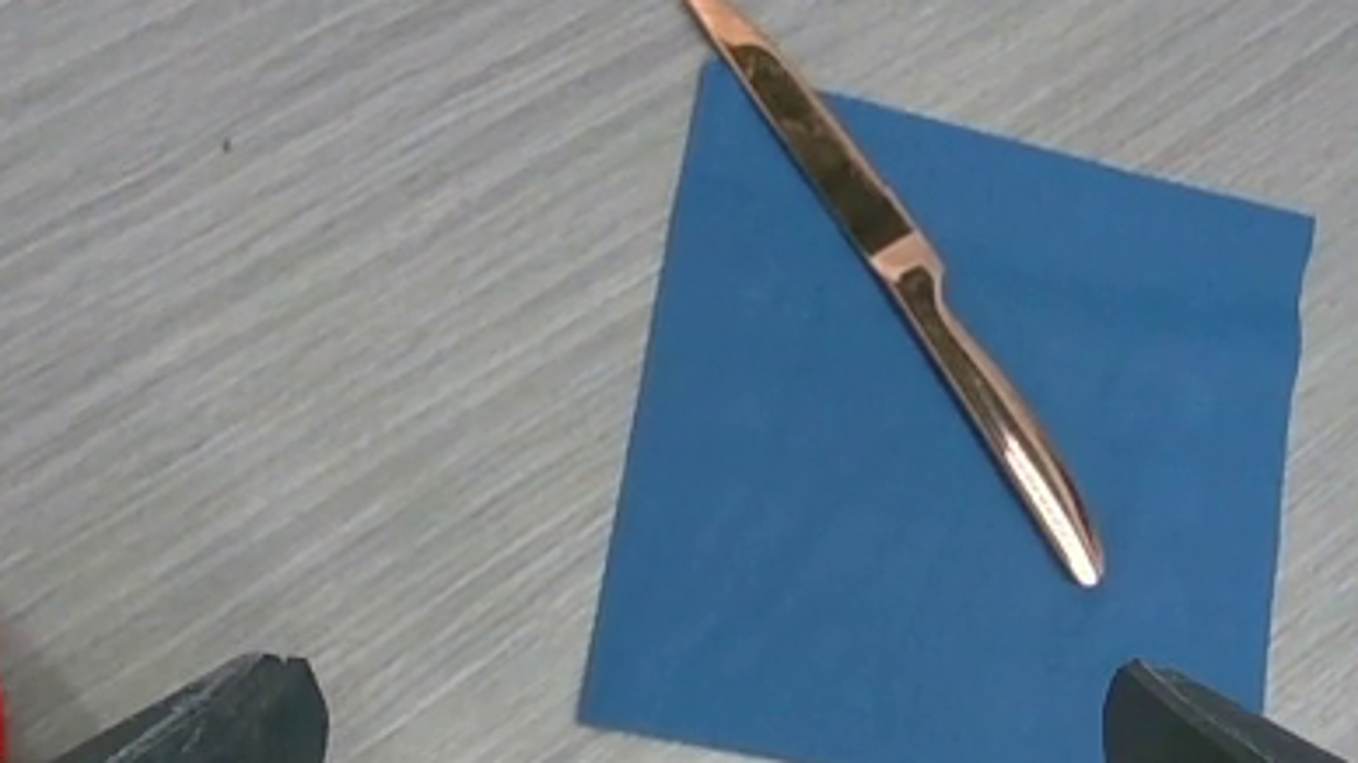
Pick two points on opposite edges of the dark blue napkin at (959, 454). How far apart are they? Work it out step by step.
Physical size: about 19.9 cm
Endpoints: (642, 394), (1278, 515)
Size in the image = sqrt((1278 - 642)^2 + (515 - 394)^2) = 647 px
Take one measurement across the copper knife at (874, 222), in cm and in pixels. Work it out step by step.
Physical size: about 20.3 cm
Endpoints: (725, 0), (1104, 563)
Size in the image = sqrt((1104 - 725)^2 + (563 - 0)^2) = 679 px
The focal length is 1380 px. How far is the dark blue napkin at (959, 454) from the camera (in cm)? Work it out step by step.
Depth = focal length * physical size / size in the image = 1380 * 19.9 / 647 = 42.4 cm
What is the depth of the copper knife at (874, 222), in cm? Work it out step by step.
Depth = focal length * physical size / size in the image = 1380 * 20.3 / 679 = 41.3 cm
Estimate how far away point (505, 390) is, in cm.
38.3
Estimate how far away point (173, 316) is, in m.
0.369
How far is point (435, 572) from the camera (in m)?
0.371
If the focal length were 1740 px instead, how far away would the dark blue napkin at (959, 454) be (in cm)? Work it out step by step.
Depth = focal length * physical size / size in the image = 1740 * 19.9 / 647 = 53.5 cm
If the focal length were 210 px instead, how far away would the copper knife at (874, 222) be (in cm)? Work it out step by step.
Depth = focal length * physical size / size in the image = 210 * 20.3 / 679 = 6.3 cm
